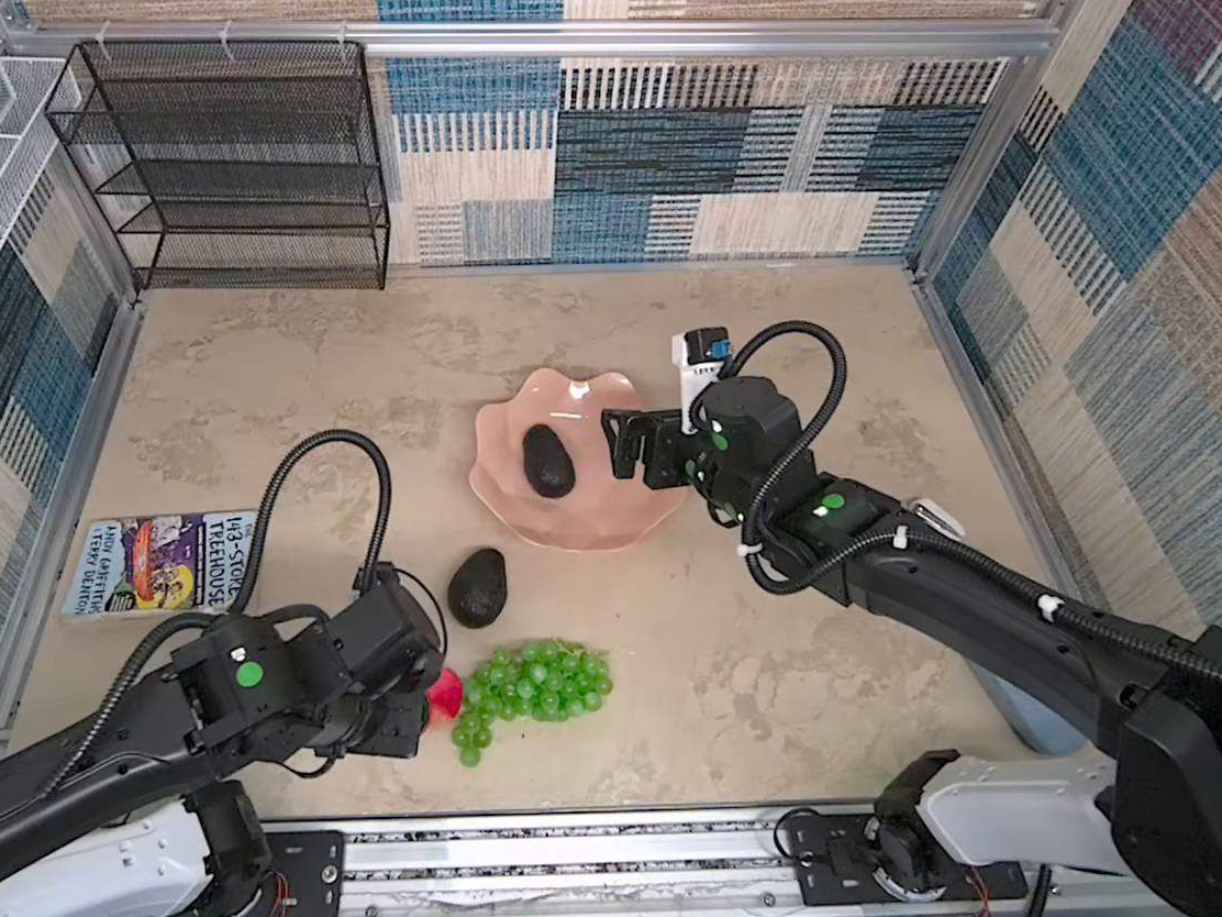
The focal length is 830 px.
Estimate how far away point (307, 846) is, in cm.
76.1
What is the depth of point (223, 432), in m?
1.06
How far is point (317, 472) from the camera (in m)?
1.02
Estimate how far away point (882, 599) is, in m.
0.57
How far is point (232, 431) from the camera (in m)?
1.07
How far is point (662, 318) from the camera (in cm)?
118.7
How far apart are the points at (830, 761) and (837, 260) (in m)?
0.74
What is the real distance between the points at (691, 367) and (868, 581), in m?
0.24
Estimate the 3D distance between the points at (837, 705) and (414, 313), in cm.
71.2
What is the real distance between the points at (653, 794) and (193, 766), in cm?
48.8
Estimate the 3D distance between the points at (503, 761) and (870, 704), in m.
0.38
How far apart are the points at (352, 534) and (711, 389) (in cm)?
49.4
